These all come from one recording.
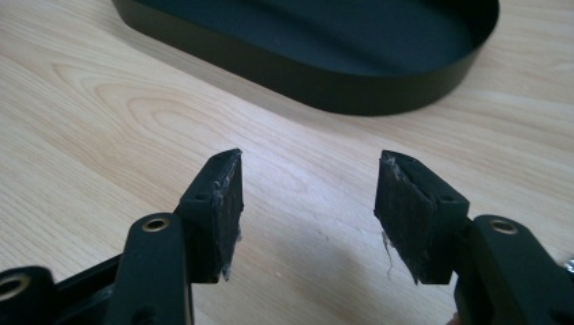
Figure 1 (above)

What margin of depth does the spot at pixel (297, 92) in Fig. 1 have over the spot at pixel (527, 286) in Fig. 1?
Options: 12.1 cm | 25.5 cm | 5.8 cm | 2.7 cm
12.1 cm
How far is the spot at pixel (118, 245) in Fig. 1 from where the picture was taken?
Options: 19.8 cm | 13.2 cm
13.2 cm
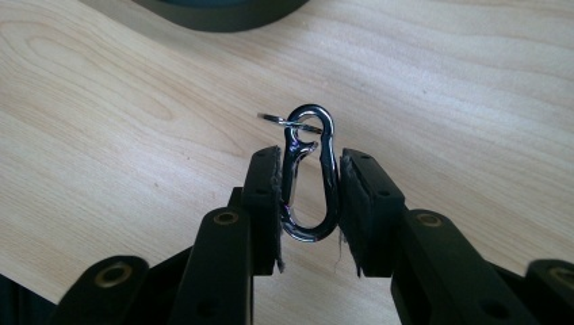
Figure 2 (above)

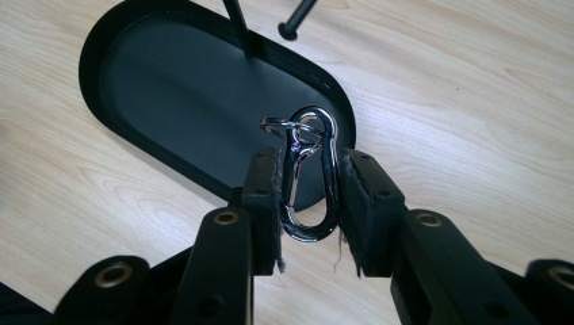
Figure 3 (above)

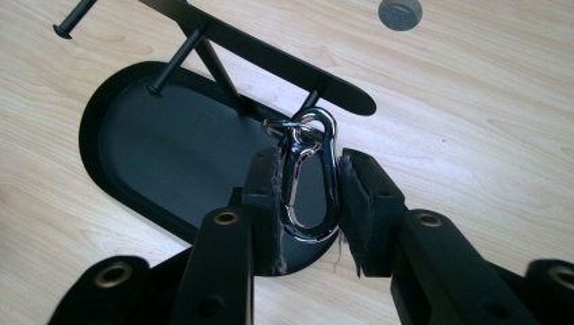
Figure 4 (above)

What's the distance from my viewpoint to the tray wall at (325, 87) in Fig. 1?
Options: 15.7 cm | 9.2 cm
15.7 cm
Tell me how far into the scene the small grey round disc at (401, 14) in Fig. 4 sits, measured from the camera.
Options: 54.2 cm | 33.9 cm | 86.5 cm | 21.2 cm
33.9 cm
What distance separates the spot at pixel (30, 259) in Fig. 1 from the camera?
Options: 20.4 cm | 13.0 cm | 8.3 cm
13.0 cm
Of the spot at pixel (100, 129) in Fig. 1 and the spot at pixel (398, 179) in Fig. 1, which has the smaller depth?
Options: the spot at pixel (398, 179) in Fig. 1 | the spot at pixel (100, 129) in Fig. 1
the spot at pixel (398, 179) in Fig. 1
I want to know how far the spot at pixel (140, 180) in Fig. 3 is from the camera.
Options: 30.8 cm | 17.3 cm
30.8 cm
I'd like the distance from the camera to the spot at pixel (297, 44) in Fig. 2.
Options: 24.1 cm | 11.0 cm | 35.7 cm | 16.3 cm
16.3 cm
